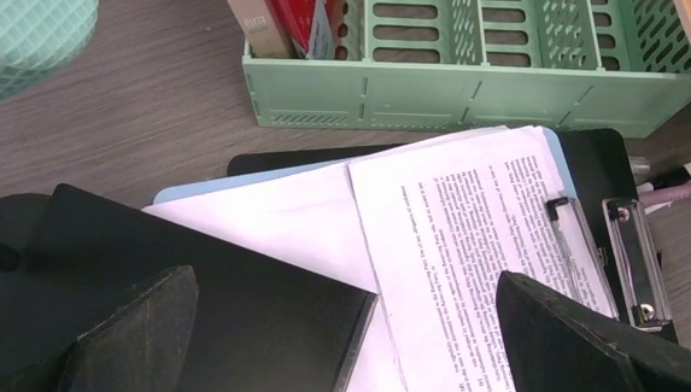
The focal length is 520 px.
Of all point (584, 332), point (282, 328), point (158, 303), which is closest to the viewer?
point (584, 332)

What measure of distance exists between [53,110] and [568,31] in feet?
1.364

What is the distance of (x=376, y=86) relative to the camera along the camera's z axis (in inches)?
14.52

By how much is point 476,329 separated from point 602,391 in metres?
0.279

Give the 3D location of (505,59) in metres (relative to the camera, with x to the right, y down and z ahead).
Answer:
(0.141, -0.120, 0.459)

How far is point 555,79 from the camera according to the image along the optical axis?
0.356 metres

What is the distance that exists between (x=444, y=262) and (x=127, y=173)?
0.254 meters

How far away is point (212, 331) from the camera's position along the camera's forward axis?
0.333 m

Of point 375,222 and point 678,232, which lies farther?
point 678,232

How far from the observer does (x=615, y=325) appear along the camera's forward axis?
98 millimetres

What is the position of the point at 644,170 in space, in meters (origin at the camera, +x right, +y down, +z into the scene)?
(0.245, -0.021, 0.421)

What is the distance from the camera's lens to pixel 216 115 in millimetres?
430

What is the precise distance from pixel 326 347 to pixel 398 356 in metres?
0.053

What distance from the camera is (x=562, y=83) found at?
360 mm

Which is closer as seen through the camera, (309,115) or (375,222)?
(375,222)

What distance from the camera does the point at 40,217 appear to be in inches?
15.07

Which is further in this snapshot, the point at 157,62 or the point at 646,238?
the point at 157,62

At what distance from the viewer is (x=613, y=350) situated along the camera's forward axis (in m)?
0.084

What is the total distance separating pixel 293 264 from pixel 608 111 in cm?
26.4

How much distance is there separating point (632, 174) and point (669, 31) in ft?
0.382

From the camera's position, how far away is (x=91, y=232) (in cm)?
35.8

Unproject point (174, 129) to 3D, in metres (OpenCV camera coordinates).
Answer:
(-0.138, -0.053, 0.425)

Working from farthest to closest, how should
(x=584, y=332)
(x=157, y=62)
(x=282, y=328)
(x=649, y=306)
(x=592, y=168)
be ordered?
(x=157, y=62) > (x=592, y=168) > (x=649, y=306) > (x=282, y=328) > (x=584, y=332)
